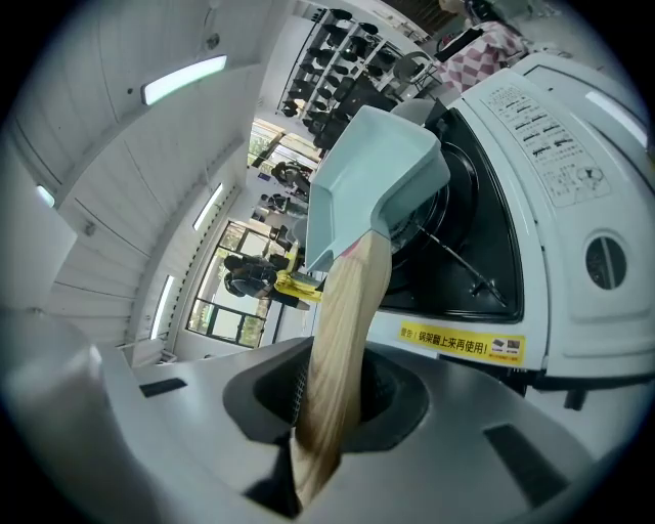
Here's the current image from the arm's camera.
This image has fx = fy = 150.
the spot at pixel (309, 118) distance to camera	2.1 metres.
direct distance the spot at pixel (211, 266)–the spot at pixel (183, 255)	1.1 metres.
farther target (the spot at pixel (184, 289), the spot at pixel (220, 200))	The spot at pixel (220, 200).
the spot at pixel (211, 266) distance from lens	4.0 metres.
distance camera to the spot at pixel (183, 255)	2.9 metres.
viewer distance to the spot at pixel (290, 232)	2.6 metres.
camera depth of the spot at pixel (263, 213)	4.5 metres.
